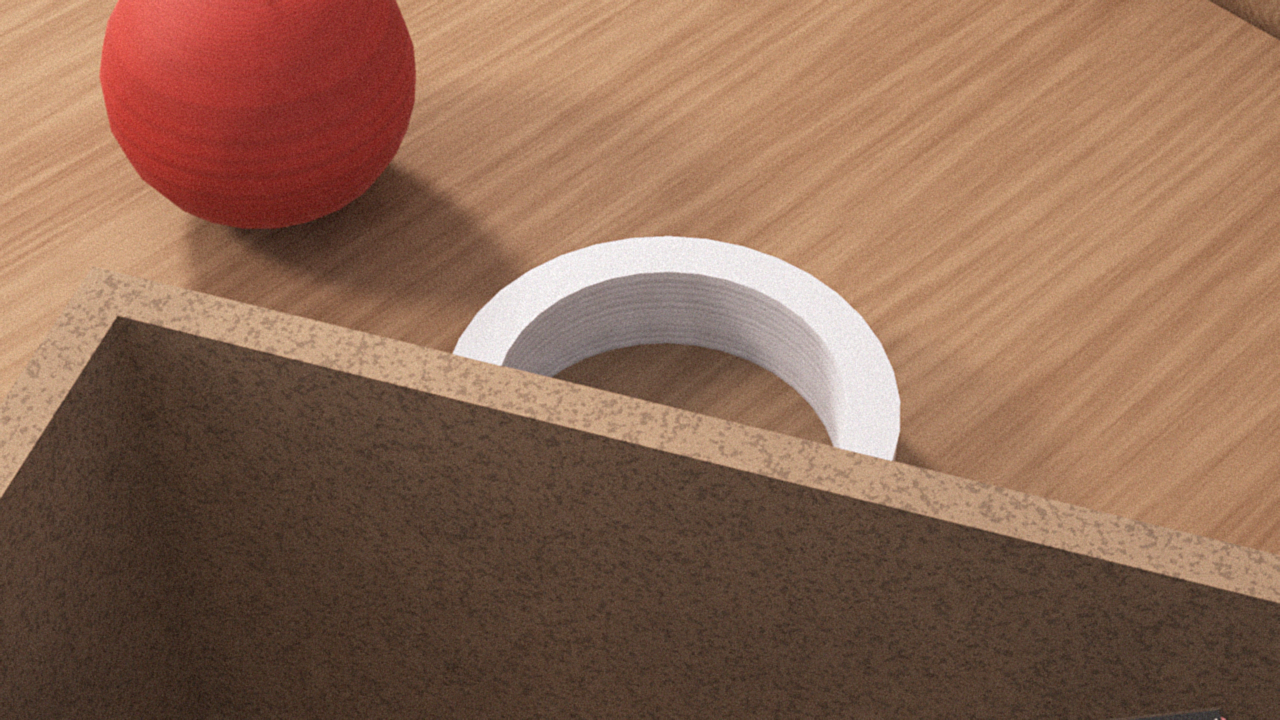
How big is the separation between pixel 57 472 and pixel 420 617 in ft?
0.248

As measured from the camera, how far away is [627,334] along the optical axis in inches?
20.41

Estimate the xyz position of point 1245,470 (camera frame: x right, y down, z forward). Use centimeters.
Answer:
(13.5, 2.5, 49.9)

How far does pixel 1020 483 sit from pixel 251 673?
0.175 metres

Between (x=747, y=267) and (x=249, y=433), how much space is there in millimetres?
162

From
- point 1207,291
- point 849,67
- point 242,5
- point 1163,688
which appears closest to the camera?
point 1163,688

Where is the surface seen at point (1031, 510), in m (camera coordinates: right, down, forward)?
(0.059, 0.023, 0.338)

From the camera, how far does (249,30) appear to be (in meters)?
0.497

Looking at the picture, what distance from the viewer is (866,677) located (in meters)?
0.372

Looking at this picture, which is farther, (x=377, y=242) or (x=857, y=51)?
(x=857, y=51)

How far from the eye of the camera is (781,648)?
37.3 centimetres

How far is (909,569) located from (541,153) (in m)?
0.243

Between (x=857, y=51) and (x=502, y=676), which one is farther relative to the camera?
(x=857, y=51)

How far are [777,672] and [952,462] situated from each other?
133mm

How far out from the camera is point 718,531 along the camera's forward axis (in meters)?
0.355

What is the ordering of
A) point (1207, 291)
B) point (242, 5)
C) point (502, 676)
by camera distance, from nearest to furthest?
point (502, 676), point (242, 5), point (1207, 291)

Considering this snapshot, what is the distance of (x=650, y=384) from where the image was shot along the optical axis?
0.514 meters

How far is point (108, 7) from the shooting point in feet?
1.972

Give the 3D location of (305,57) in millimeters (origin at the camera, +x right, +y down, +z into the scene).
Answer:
(-75, -68, 499)

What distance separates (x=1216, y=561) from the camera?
0.332 meters

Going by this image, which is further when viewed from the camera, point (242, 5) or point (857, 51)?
point (857, 51)

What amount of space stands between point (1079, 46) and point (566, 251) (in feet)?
0.514

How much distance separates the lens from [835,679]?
0.375 meters
